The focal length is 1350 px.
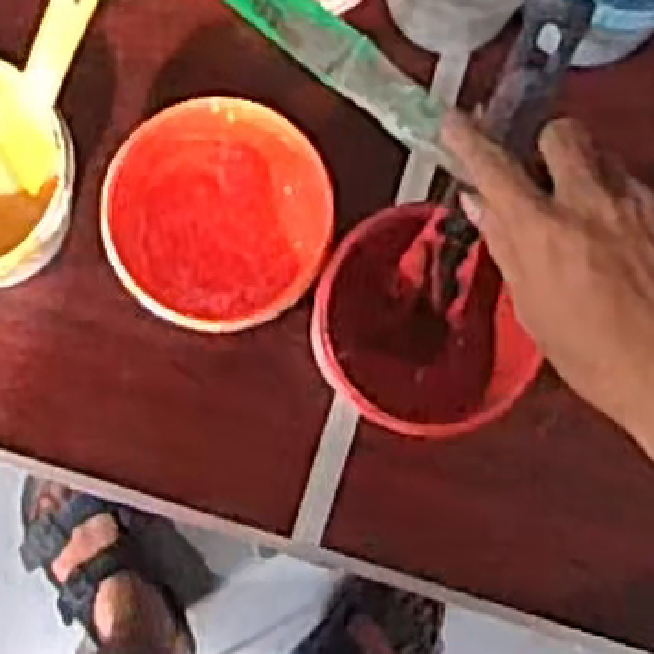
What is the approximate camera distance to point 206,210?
0.822 m

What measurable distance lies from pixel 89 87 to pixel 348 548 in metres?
0.338

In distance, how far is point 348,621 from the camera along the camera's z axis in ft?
4.792

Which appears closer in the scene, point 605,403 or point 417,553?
point 605,403

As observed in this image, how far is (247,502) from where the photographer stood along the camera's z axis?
846 millimetres

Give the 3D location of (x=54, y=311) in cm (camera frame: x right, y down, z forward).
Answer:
(-17.1, -1.0, 83.8)

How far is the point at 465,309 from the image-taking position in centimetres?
81.2

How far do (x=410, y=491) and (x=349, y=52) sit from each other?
1.020ft

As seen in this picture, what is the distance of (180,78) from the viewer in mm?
886

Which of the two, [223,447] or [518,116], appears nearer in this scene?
[518,116]

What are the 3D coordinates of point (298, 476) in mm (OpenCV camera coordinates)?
(-18, 95, 851)

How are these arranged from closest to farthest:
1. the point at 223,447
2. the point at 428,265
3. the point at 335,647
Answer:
1. the point at 428,265
2. the point at 223,447
3. the point at 335,647

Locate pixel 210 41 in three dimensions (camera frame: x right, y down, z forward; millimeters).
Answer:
(-77, -187, 885)

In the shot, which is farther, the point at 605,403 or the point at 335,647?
the point at 335,647

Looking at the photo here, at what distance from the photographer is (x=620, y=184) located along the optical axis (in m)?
0.581

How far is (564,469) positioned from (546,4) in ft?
1.051

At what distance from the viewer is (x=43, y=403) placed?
2.751ft

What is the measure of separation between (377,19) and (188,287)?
0.221 m

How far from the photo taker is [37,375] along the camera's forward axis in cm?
83.8

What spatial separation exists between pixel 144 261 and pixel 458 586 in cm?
28.6

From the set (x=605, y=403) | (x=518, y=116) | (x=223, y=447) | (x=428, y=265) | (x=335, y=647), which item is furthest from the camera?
(x=335, y=647)

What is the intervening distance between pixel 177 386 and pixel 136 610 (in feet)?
2.066

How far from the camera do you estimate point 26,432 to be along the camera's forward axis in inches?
33.09
